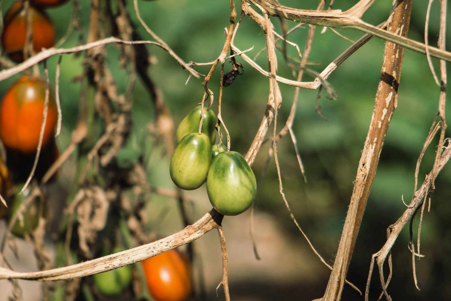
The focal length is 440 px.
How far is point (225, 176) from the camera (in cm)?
34.0
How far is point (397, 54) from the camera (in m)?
0.328
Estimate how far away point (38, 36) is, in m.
0.534
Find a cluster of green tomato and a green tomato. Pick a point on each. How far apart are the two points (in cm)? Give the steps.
Cluster of green tomato: at (211, 165), depth ≈ 35.7 cm
Green tomato: at (231, 183), depth ≈ 33.7 cm
Gap across the image ≈ 2.0 cm
Depth gap = 35.7 − 33.7 = 2.0 cm
Straight-line distance = √(gap across the image² + depth gap²) = √(2.0² + 2.0²) = 2.8 cm
